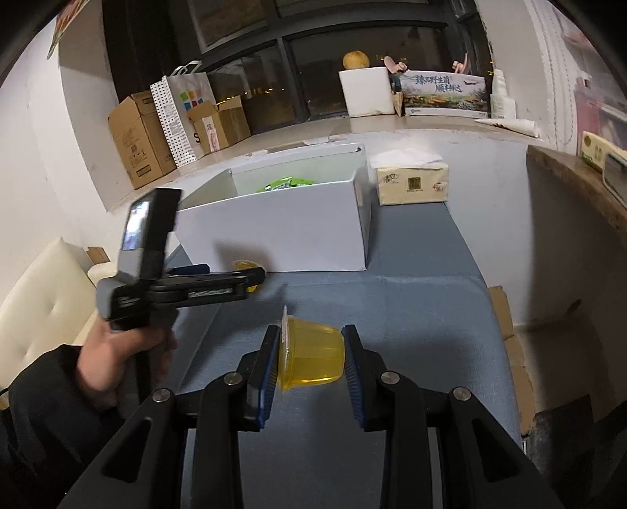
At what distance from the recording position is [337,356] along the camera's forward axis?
11.9 cm

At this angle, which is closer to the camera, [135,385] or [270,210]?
[135,385]

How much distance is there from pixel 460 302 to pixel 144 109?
1.092m

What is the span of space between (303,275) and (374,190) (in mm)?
244

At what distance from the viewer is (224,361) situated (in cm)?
23.9

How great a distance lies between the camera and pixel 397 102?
0.559 meters

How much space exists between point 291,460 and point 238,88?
1233 millimetres

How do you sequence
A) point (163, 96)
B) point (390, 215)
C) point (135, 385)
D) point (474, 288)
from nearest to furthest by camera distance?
point (135, 385) < point (474, 288) < point (390, 215) < point (163, 96)

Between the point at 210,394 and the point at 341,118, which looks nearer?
the point at 210,394

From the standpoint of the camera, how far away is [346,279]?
0.971 feet

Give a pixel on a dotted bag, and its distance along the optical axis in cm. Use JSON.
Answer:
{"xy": [176, 118], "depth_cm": 67.3}

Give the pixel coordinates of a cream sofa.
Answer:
(39, 293)

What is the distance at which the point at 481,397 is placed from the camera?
0.143 metres

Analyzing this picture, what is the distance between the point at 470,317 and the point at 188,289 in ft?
0.876

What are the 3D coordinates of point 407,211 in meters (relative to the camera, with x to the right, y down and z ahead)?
(0.173, -0.103, 0.389)

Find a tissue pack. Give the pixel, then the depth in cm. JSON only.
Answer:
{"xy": [411, 184], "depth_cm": 37.8}

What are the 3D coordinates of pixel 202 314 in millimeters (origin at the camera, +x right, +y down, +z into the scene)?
(-145, 60, 304)

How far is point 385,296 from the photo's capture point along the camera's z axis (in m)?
0.259

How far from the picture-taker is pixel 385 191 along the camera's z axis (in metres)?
0.397

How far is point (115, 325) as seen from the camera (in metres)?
0.139

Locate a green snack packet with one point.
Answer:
(286,183)
